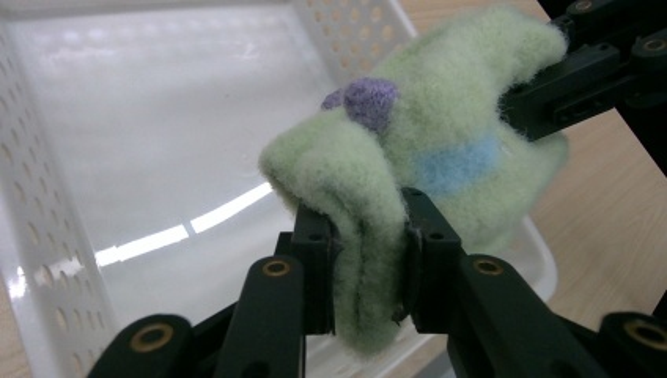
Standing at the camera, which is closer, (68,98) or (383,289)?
(383,289)

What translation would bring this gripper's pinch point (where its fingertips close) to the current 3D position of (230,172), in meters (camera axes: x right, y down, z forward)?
(-0.076, -0.018, 0.106)

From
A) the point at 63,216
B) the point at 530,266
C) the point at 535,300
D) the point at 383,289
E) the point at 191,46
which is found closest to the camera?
the point at 535,300

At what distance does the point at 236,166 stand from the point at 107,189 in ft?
0.238

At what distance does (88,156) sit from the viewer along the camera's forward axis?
0.190 m

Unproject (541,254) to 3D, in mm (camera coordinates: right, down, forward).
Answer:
(111, 35, 181)

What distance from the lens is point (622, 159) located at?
1.360 ft

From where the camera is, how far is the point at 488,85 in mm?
106

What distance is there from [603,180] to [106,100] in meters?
0.479

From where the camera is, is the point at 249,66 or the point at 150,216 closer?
the point at 150,216

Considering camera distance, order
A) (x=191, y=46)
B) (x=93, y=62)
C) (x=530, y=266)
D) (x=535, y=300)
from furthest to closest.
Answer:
1. (x=191, y=46)
2. (x=93, y=62)
3. (x=530, y=266)
4. (x=535, y=300)

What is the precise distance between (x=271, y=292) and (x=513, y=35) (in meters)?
0.102

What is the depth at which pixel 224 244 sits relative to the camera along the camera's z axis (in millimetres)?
202

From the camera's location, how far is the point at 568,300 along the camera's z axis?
0.971 feet

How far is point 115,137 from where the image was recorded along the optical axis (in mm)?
199

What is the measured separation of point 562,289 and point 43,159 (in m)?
0.380

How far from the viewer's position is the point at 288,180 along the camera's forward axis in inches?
3.60

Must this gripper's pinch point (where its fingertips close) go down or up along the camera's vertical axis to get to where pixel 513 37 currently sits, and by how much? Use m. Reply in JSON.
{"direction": "up", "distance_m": 0.054}

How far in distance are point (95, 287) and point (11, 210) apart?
7.4 centimetres

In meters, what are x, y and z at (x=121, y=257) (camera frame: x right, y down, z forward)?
(-0.112, 0.036, 0.179)

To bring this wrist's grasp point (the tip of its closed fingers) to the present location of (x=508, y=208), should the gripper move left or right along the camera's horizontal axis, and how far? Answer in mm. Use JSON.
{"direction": "right", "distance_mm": 46}

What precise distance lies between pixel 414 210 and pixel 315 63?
0.224 metres

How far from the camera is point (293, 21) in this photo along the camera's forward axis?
28.6cm

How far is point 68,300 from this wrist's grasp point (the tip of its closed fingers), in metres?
0.115

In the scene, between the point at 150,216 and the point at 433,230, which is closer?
the point at 433,230

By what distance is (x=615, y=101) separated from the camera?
0.372 feet

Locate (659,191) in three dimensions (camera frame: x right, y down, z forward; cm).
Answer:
(40.5, 0.3, 42.2)
